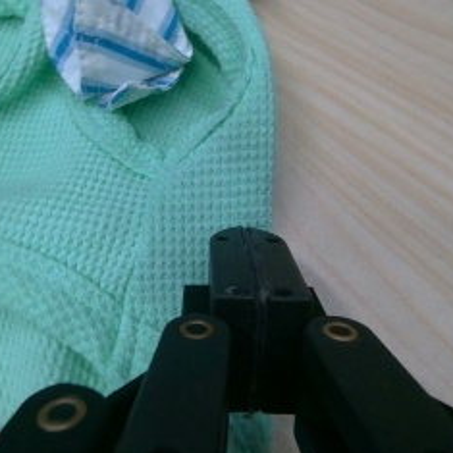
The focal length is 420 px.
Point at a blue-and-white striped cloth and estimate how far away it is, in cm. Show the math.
Location: (118, 45)
Edges: (51, 54), (189, 54)
Size in the image = 189 - 51 = 138 px
True size ~ 4.0 cm
Distance from the camera = focal length * true size / size in the image = 420 * 4.0 / 138 = 12.2 cm
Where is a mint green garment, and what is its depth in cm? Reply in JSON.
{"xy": [29, 203], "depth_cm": 10.0}
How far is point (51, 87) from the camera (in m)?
0.130
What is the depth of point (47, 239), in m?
0.095
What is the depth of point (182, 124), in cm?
12.2
